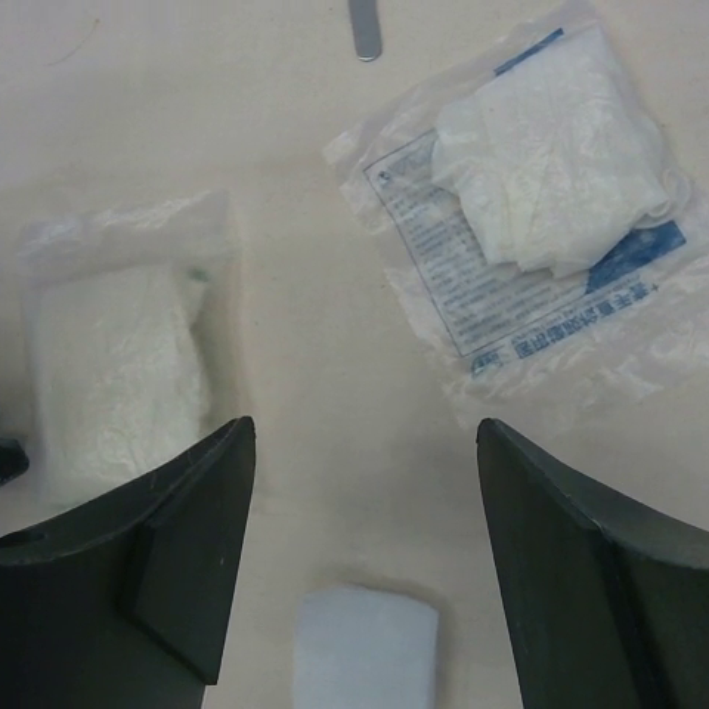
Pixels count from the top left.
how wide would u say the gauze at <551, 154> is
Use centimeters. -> 6.3 cm.
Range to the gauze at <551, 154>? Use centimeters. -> 18.5 cm.
